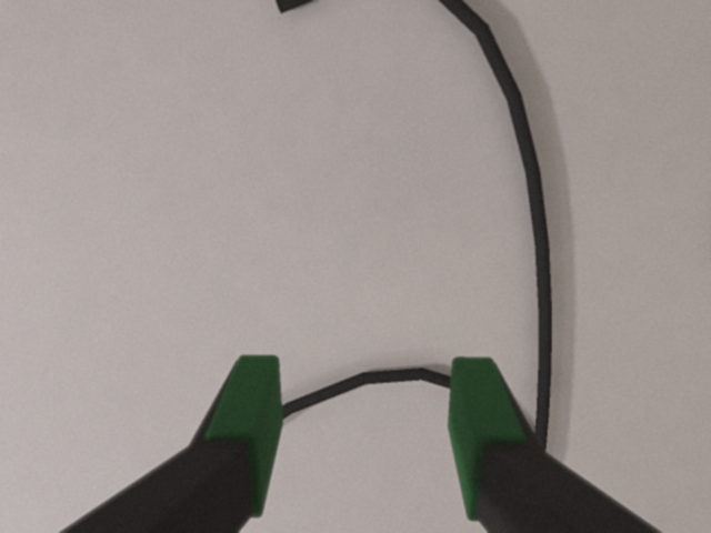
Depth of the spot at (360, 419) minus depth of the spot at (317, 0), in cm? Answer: 4.7 centimetres
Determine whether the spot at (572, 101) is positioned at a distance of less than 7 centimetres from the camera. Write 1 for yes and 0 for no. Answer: 0
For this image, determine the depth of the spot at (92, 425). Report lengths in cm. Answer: 19.4 centimetres
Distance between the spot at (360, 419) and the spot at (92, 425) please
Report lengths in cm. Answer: 9.3 centimetres
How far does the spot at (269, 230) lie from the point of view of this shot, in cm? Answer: 16.7 centimetres
